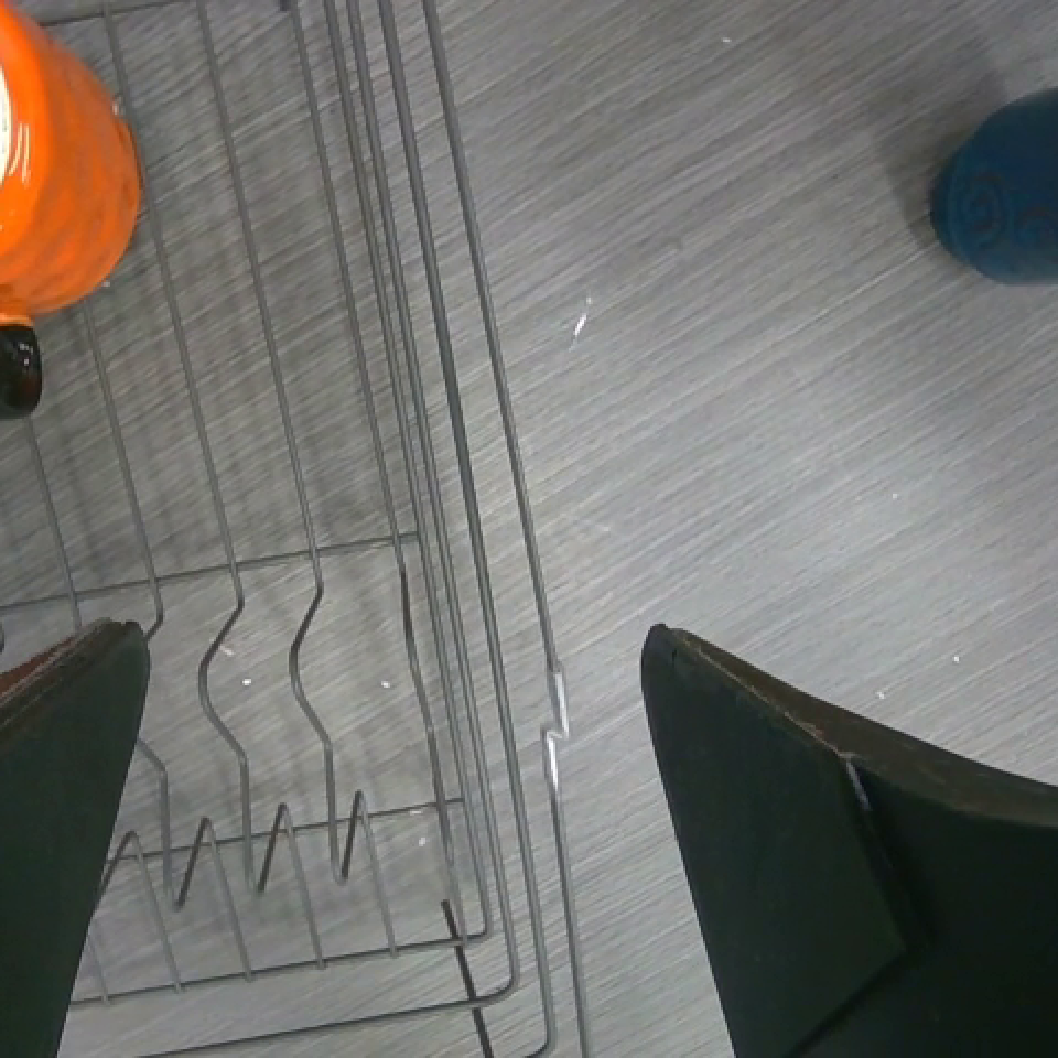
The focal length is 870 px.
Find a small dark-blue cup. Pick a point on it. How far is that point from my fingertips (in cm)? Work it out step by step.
Where the fingertips would meet: pixel (392, 639), depth ≈ 14.9 cm
Small dark-blue cup: pixel (1015, 208), depth ≈ 28.1 cm
Ahead = object depth - fingertip depth = 28.1 - 14.9 = 13.2 cm
Right of the fingertips ≈ 20.1 cm
Down from the fingertips ≈ -12.5 cm
Straight-line distance = √(ahead² + right² + down²) = √(13.2² + 20.1² + (-12.5)²) = 27.1 cm
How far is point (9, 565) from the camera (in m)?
0.336
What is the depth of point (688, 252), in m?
0.324
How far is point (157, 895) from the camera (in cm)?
36.8
